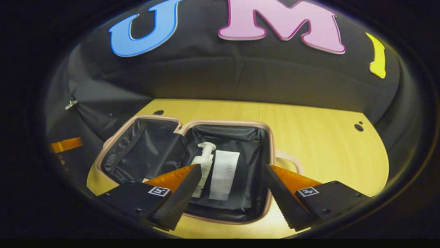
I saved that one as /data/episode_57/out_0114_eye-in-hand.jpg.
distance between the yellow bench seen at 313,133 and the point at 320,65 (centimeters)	24.9
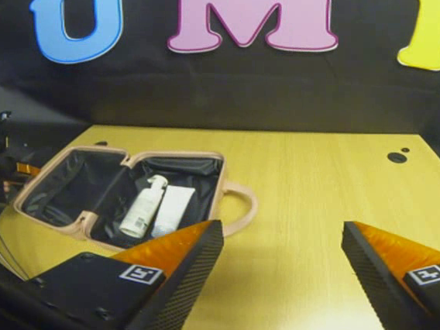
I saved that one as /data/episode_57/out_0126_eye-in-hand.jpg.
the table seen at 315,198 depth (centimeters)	45.9
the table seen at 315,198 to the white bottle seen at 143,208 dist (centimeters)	34.2
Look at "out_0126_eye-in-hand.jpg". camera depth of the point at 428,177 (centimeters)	44.2
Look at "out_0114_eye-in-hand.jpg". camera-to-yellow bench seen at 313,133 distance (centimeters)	31.6
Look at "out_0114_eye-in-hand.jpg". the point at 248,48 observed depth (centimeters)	27.2
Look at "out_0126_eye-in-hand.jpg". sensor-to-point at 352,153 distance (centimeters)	55.7
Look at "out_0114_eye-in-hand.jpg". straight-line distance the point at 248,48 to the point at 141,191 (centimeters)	37.7
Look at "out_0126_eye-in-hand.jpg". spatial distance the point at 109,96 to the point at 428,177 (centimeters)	90.0
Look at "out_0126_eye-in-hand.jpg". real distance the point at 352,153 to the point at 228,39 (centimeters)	43.9
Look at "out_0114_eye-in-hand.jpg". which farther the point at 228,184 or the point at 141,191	point at 228,184
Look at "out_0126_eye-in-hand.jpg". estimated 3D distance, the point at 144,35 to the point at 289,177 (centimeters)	49.9
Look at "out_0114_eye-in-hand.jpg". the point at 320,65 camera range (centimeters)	24.5
